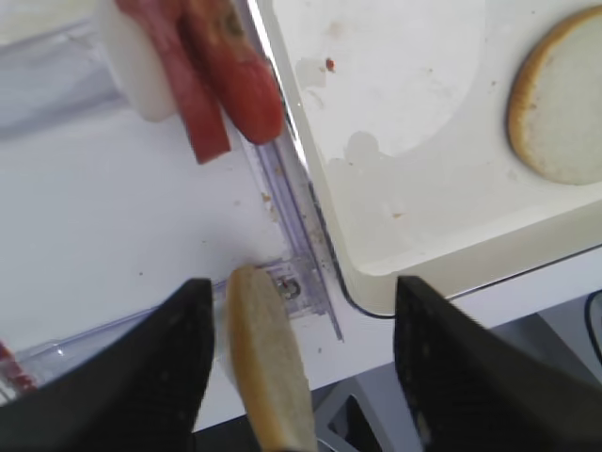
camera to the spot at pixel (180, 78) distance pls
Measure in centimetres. 14.5 centimetres.
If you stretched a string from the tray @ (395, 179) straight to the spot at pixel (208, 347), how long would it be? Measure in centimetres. 15.0 centimetres.
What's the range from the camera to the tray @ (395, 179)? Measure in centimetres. 23.7 centimetres.
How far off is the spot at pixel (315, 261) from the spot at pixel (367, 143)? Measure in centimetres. 7.0 centimetres.
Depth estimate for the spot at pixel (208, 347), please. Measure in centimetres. 11.4 centimetres.
